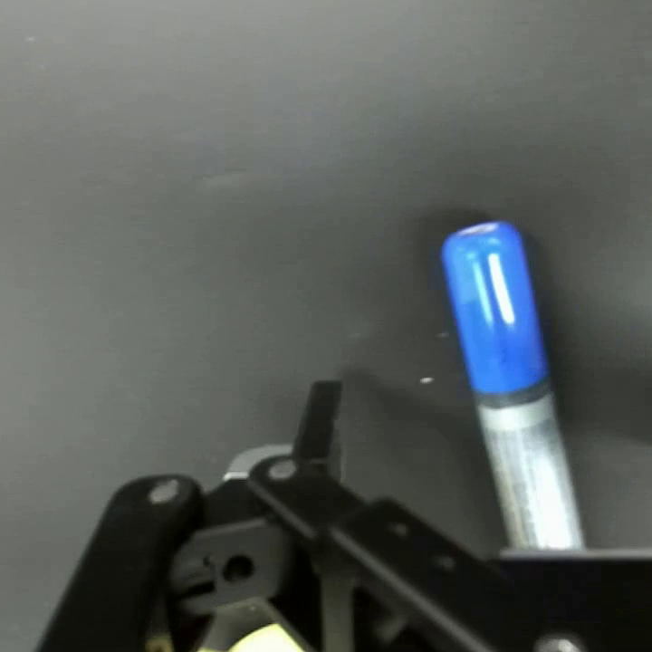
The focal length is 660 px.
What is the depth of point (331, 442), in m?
0.130
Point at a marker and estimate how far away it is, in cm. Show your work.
Pixel: (484, 261)
Edges: (475, 398), (549, 381)
Span in pixels = √((549 − 475)² + (398 − 381)²) = 76 px
Real span ≈ 1.8 cm
Depth = focal length × real span / span in pixels = 660 × 1.8 / 76 = 15.6 cm
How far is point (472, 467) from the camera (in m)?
0.179
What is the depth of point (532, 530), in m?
0.168
